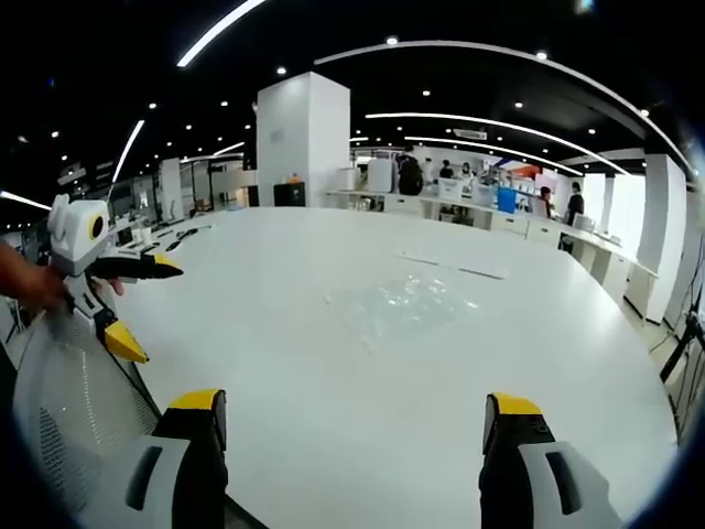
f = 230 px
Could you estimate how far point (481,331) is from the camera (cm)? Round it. 31 centimetres
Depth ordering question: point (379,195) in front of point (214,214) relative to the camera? nope
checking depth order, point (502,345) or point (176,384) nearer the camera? point (176,384)
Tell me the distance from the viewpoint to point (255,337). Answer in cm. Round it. 29 centimetres
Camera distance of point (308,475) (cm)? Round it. 14 centimetres
